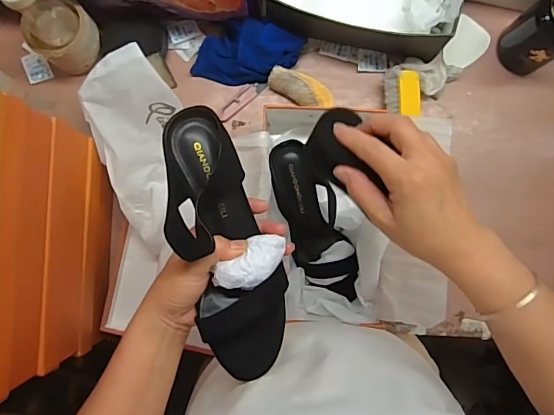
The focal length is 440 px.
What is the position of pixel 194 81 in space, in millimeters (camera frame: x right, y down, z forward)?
(-127, -196, 687)

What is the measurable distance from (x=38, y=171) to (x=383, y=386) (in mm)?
398

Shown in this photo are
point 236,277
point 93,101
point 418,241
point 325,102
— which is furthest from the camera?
point 325,102

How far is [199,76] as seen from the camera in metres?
0.675

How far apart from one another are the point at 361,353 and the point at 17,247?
349mm

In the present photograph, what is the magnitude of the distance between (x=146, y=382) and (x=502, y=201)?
1.862 feet

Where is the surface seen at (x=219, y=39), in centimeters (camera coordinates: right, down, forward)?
(-8.6, -25.2, 66.4)

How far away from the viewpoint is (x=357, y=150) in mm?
352

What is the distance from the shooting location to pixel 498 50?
66.7 cm

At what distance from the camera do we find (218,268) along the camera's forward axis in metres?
0.388

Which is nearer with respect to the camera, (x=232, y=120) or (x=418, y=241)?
(x=418, y=241)

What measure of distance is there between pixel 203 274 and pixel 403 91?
0.407m

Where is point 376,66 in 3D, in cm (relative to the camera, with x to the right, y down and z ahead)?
(14.9, -21.2, 66.7)

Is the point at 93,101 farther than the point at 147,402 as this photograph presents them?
Yes

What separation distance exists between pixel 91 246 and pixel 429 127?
0.472 metres

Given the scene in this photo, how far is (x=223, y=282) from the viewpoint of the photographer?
0.390 meters

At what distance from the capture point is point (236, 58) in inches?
25.81

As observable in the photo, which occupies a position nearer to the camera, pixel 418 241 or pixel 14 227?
pixel 418 241

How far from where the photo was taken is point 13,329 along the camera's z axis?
43.1 cm

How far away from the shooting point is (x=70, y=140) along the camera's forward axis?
1.767ft

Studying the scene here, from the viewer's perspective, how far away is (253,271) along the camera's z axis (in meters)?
0.390

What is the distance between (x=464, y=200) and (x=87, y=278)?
0.479 metres

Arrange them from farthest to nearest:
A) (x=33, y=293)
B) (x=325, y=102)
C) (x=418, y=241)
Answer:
(x=325, y=102) > (x=33, y=293) > (x=418, y=241)
